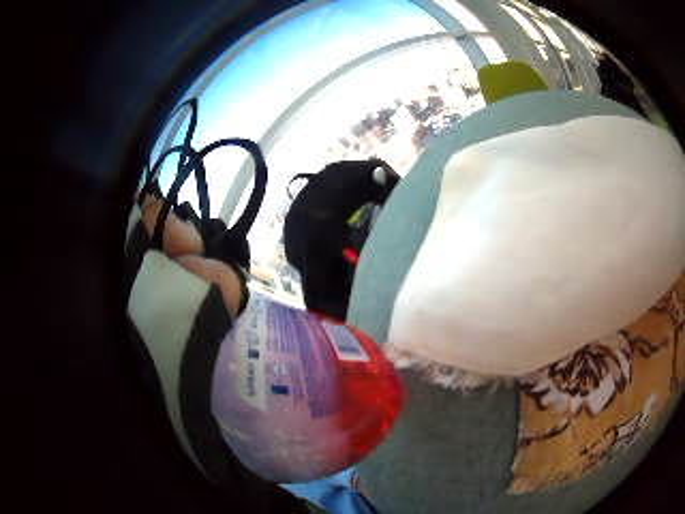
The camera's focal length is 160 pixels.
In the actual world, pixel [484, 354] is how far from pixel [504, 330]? Just about 17mm.
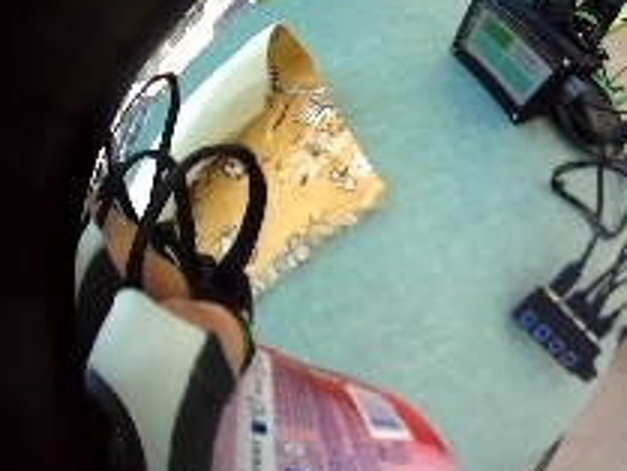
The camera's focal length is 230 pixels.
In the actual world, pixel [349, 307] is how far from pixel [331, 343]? Just about 36mm.
